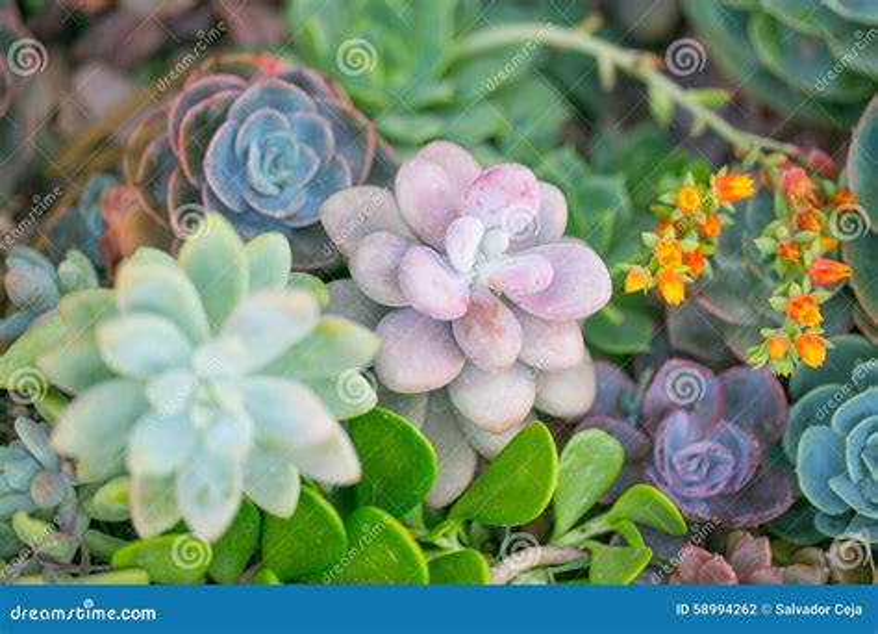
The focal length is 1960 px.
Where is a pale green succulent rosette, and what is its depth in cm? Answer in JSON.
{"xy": [210, 382], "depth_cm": 51.4}
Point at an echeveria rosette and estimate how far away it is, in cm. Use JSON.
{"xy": [471, 293], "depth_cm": 55.8}
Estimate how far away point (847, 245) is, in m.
0.595
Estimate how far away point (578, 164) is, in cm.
63.5
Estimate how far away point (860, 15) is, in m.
0.586
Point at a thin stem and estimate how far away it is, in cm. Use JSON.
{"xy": [625, 63], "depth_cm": 62.4}
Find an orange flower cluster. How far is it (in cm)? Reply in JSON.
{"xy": [801, 267], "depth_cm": 58.7}
